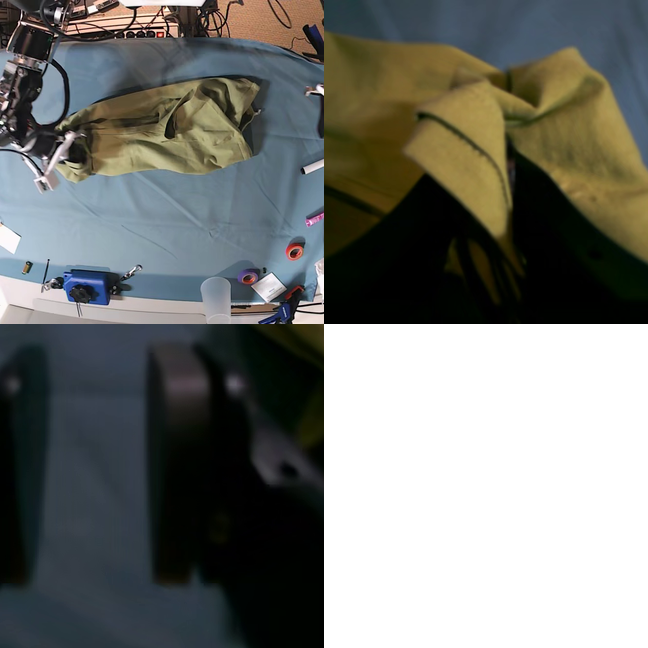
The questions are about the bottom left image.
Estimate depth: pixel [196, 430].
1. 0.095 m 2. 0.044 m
1
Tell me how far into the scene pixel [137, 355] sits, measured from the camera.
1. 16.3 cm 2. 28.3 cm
2
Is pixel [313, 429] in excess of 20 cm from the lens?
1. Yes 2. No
1
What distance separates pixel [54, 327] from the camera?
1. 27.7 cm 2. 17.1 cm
1
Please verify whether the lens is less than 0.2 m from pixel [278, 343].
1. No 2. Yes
1
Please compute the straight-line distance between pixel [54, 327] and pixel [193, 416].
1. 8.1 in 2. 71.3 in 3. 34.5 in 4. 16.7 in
1
